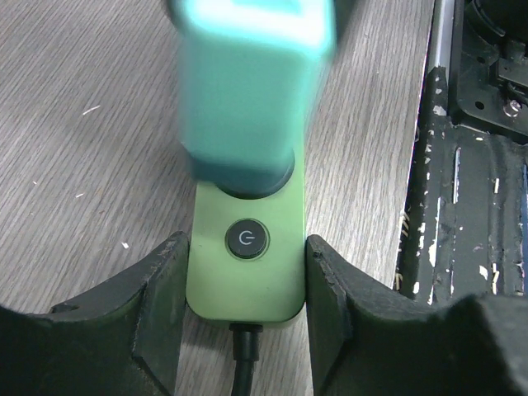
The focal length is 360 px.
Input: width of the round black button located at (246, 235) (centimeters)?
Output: ~1.5 cm
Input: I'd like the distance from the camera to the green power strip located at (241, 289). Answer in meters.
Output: ~0.131 m
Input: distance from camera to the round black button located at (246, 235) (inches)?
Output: ~5.3 in
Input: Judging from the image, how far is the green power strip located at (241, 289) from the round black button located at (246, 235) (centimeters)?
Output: ~2.0 cm
